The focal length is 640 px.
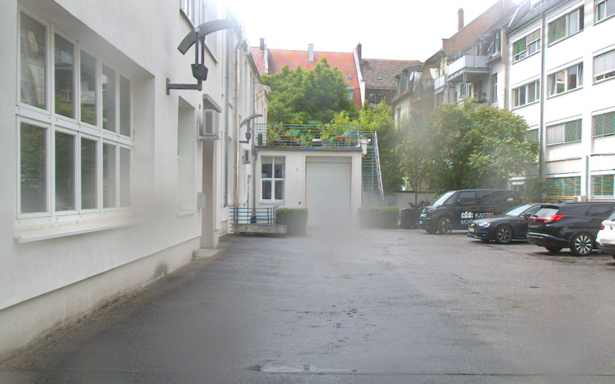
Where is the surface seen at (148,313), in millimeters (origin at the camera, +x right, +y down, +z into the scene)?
(-1883, 1367, 7607)

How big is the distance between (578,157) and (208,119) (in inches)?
1108

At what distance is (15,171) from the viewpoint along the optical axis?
5.24 metres

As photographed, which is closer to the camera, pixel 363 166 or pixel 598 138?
pixel 598 138

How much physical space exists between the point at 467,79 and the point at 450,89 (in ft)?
12.9

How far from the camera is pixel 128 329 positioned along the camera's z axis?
22.0ft

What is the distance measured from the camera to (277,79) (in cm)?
6810

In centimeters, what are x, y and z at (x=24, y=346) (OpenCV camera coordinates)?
(-245, 128, 560)

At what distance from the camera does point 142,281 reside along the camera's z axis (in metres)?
9.55

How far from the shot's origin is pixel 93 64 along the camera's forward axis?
918cm

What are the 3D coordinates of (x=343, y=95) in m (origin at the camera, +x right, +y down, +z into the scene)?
(3.64, -9.34, 65.10)

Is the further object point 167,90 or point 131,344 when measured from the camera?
point 167,90

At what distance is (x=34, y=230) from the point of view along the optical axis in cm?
629

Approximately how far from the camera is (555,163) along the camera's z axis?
125ft

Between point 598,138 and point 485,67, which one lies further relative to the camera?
point 485,67

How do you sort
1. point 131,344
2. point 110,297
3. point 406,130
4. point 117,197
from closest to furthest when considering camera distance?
point 131,344, point 110,297, point 117,197, point 406,130

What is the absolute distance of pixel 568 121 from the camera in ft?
122

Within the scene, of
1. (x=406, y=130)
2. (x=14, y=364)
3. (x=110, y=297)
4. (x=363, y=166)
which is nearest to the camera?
(x=14, y=364)

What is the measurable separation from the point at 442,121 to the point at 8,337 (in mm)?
36804

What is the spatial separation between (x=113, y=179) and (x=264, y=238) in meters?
11.3

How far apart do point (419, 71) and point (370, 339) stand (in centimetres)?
5857

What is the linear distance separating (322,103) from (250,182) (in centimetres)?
3584

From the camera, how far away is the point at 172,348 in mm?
5830
